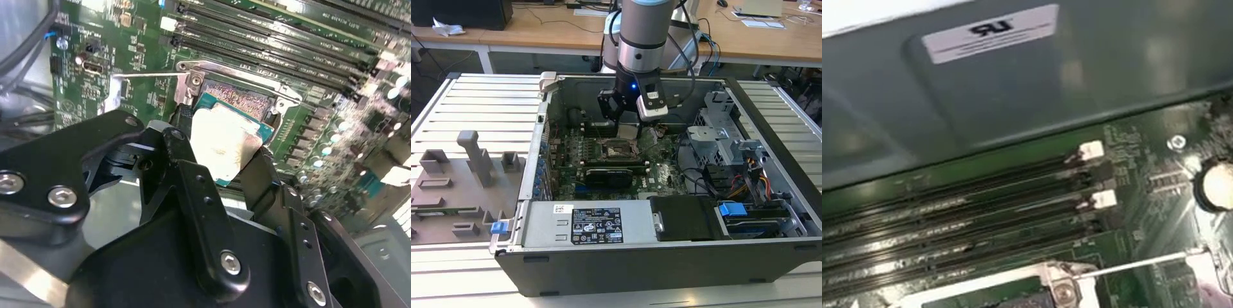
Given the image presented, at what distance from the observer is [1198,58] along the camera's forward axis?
179 millimetres

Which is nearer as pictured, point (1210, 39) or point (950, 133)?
point (1210, 39)

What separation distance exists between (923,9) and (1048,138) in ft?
0.488

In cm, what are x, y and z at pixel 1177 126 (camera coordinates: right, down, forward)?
(6.6, -1.1, 23.0)

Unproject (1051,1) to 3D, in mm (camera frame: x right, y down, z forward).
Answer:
(5, -32, 112)

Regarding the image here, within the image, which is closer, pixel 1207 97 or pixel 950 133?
pixel 950 133

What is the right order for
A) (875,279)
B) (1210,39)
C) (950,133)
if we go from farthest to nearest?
(875,279) > (950,133) > (1210,39)

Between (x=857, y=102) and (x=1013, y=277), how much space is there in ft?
0.356

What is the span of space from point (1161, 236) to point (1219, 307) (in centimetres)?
3.9

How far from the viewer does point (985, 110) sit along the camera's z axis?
0.175 m

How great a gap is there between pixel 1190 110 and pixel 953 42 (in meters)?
0.143

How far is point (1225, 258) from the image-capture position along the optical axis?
0.720 ft

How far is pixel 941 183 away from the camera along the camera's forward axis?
8.81 inches

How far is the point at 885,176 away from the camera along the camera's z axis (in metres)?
0.226

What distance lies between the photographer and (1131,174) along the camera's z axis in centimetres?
22.6

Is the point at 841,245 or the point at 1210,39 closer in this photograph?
the point at 1210,39

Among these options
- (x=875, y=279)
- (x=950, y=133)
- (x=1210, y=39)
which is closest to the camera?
(x=1210, y=39)

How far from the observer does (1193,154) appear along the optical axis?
22.8 centimetres

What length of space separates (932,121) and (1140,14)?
77 mm

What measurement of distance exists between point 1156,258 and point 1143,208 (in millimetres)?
22

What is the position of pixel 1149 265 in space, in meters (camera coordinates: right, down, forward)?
(0.053, 0.049, 0.218)

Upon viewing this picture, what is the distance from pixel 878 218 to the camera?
0.722 ft

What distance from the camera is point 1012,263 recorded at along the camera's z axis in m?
0.217
